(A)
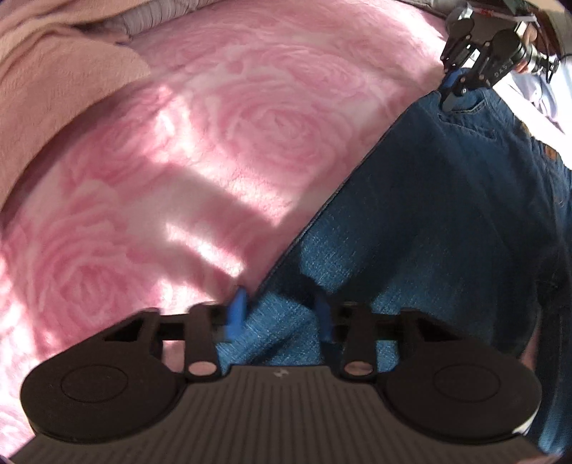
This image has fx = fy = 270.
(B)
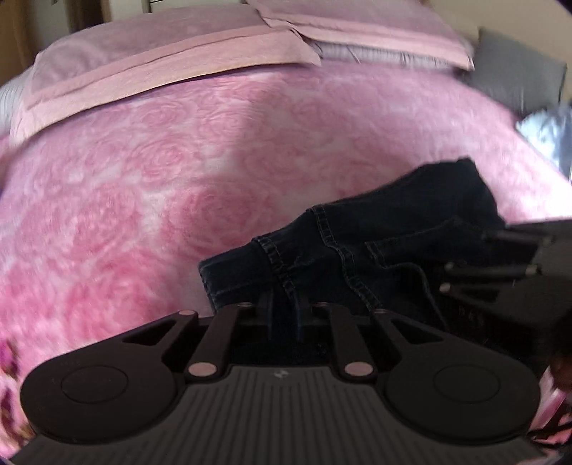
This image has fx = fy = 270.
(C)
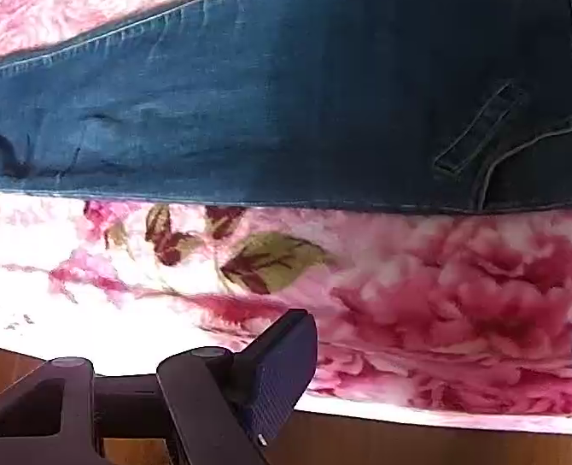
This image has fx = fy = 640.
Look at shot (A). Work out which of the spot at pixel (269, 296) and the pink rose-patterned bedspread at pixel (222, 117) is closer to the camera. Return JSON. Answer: {"result": "spot at pixel (269, 296)"}
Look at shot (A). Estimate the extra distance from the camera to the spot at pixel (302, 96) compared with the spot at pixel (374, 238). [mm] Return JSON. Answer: {"result_mm": 47}
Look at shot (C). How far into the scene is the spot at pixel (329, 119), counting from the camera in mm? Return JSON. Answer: {"result_mm": 495}
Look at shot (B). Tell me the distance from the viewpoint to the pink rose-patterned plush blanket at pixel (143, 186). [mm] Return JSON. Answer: {"result_mm": 287}
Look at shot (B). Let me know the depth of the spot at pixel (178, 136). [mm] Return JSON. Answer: {"result_mm": 360}
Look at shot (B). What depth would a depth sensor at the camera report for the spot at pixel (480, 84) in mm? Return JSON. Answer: {"result_mm": 640}
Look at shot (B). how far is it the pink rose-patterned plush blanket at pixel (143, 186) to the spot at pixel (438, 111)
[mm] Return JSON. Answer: {"result_mm": 596}
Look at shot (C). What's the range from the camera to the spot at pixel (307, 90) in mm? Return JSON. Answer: {"result_mm": 512}
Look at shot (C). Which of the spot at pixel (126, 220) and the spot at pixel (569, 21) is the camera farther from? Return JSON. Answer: {"result": "spot at pixel (126, 220)"}
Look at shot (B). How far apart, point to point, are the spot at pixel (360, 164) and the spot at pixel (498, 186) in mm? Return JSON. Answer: {"result_mm": 243}
